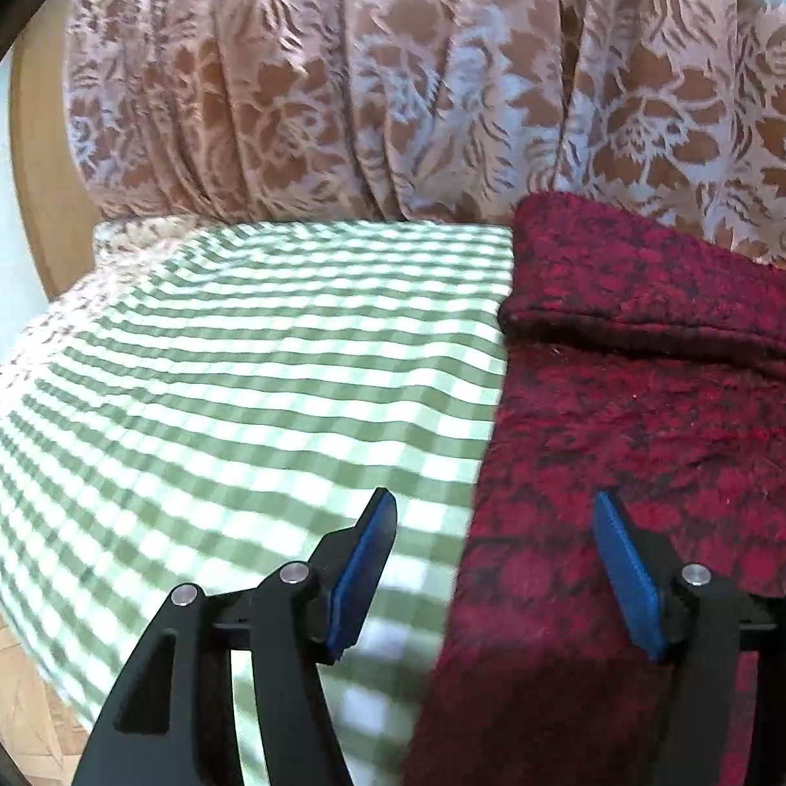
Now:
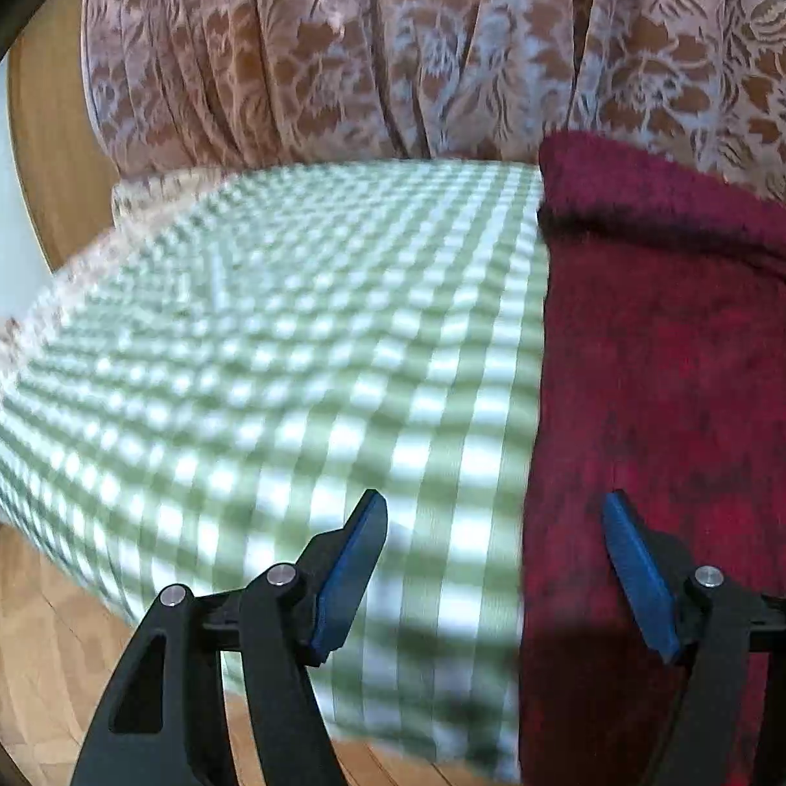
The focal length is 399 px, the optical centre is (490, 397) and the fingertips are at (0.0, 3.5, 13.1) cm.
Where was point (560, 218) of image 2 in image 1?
[524, 327]
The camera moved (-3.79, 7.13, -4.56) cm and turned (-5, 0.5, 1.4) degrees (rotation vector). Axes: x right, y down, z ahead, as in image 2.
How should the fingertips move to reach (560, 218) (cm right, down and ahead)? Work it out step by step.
In image 1: (524, 327)
Lens distortion: too large to triangulate
Estimated depth ≈ 28.4 cm
Right of the camera ≈ 5.4 cm
Down from the camera ≈ -13.9 cm
Offset = (right, down, depth) - fingertips = (5.4, -13.9, 28.4) - (0.0, 3.5, 13.1) = (5.4, -17.4, 15.3) cm
Would the fingertips close on that exact spot? no
